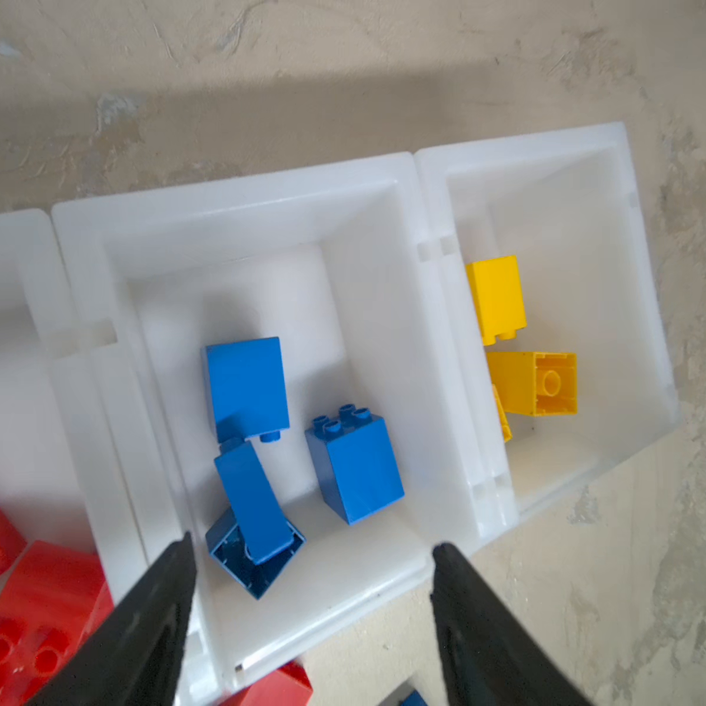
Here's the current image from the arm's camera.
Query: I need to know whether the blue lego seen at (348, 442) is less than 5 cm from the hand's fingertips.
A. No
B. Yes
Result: A
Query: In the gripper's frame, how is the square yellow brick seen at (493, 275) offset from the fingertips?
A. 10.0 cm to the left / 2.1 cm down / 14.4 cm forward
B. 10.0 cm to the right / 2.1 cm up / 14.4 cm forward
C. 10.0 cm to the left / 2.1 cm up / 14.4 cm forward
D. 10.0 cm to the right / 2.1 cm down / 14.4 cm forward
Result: B
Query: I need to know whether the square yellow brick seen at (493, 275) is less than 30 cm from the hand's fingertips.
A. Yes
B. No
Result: A
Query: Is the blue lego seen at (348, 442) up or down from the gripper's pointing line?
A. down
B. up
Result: A
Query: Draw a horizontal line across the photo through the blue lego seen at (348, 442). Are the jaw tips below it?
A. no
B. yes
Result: B
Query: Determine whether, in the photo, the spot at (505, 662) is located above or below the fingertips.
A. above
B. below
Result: B
